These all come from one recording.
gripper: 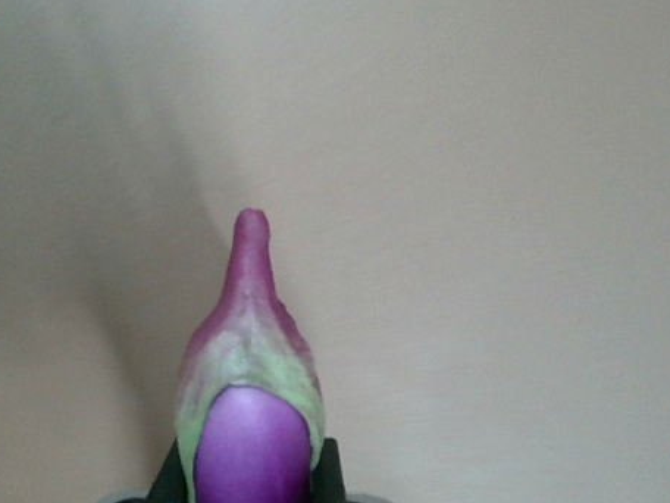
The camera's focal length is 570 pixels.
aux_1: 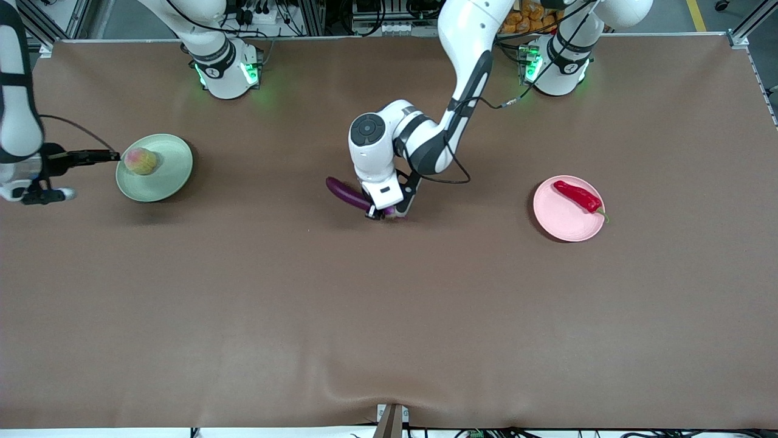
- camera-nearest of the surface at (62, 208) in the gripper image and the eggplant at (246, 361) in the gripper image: eggplant at (246, 361) in the gripper image
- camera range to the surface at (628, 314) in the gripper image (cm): 23
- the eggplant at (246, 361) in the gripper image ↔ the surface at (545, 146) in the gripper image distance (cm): 15
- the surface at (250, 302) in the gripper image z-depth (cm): 13
